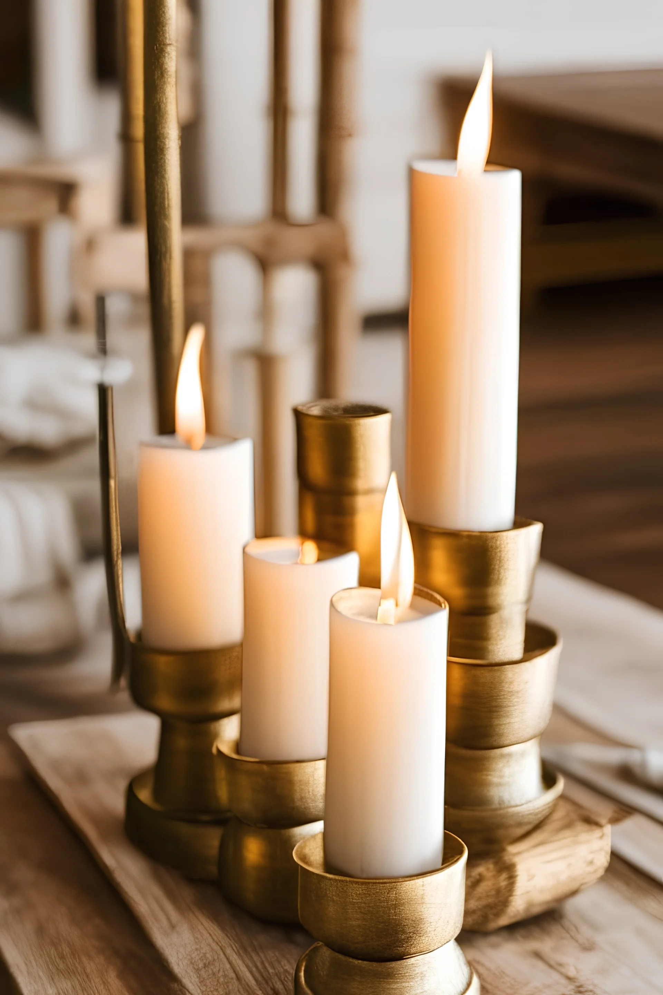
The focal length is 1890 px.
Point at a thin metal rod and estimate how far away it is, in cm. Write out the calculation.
Location: (111, 510)
Endpoints: (99, 294), (117, 683)
Size in pixels = sqrt((117 - 99)^2 + (683 - 294)^2) = 389 px
True size ≈ 19.8 cm
Depth = focal length * true size / size in pixels = 1890 * 19.8 / 389 = 96.2 cm
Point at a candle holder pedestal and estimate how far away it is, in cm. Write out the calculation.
Location: (500, 712)
Endpoints: (473, 533), (533, 912)
Size in pixels = sqrt((533 - 473)^2 + (912 - 533)^2) = 384 px
True size ≈ 16.8 cm
Depth = focal length * true size / size in pixels = 1890 * 16.8 / 384 = 82.7 cm
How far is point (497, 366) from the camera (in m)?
0.810
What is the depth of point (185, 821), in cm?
89.7
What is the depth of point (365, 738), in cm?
74.5
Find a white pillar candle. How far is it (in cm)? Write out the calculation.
Location: (462, 334)
Endpoints: (462, 526), (486, 68)
Size in pixels = sqrt((486 - 462)^2 + (526 - 68)^2) = 459 px
True size ≈ 19.6 cm
Depth = focal length * true size / size in pixels = 1890 * 19.6 / 459 = 80.7 cm
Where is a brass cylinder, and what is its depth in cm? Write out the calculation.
Location: (344, 476)
Endpoints: (336, 402), (360, 583)
Size in pixels = sqrt((360 - 336)^2 + (583 - 402)^2) = 183 px
True size ≈ 8.3 cm
Depth = focal length * true size / size in pixels = 1890 * 8.3 / 183 = 85.7 cm
